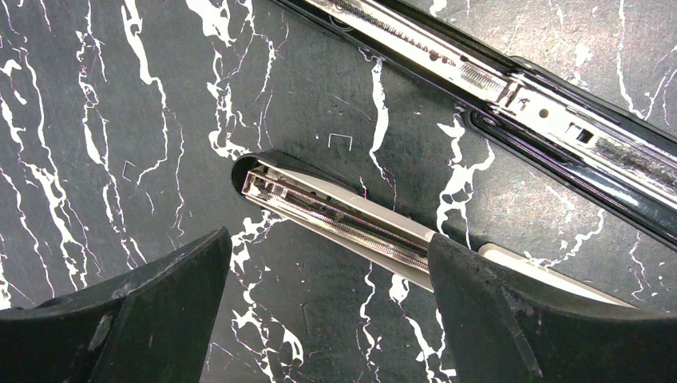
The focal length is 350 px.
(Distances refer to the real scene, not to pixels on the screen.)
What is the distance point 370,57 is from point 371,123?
3.3 cm

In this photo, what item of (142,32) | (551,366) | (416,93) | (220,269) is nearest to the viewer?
(551,366)

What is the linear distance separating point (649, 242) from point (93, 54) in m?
0.33

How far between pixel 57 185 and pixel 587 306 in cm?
31.7

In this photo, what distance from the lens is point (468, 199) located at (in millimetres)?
181

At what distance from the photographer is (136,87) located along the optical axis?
0.702 ft

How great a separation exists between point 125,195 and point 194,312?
0.17m

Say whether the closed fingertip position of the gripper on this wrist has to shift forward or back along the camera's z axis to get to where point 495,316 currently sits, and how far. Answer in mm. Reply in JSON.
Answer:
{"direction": "back", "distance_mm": 63}

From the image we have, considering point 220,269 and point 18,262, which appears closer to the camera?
point 220,269

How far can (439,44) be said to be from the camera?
0.15 metres

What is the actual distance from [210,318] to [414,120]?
0.13 meters

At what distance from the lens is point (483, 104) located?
0.14 metres

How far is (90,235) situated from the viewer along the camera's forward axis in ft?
0.85

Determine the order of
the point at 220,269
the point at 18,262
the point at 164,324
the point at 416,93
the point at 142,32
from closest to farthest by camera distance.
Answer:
1. the point at 164,324
2. the point at 220,269
3. the point at 416,93
4. the point at 142,32
5. the point at 18,262

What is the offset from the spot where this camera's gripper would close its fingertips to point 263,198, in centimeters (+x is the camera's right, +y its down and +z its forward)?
(-3.4, -1.6, 3.6)

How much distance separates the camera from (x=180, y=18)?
0.20 metres

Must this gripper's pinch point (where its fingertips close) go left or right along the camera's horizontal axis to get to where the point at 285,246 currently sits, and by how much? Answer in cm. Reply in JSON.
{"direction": "left", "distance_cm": 2.7}

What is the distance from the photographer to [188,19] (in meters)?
0.19

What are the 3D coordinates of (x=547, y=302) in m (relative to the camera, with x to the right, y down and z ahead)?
(0.046, 0.023, 0.073)

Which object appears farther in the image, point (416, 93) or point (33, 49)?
point (33, 49)

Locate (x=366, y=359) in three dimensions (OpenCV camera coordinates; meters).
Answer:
(0.022, 0.108, 0.225)

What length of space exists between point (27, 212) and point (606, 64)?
0.39m

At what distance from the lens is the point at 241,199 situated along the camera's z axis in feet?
0.71

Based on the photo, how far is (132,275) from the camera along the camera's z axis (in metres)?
0.10

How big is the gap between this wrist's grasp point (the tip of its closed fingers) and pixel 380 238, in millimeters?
44

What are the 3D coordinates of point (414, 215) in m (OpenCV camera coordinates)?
(0.046, 0.012, 0.191)

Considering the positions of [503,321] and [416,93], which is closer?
[503,321]
